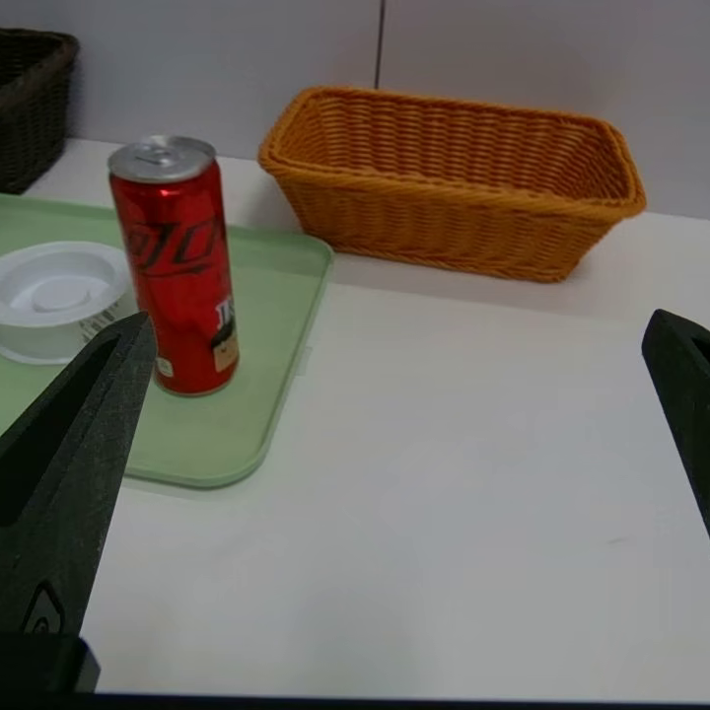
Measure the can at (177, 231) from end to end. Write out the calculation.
Real span ≈ 15.2 cm
Endpoints: (155, 136), (214, 390)
Span in pixels = √((214 − 155)² + (390 − 136)²) = 261 px
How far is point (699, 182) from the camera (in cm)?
62.1
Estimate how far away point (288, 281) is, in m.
0.511
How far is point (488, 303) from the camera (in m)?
0.507
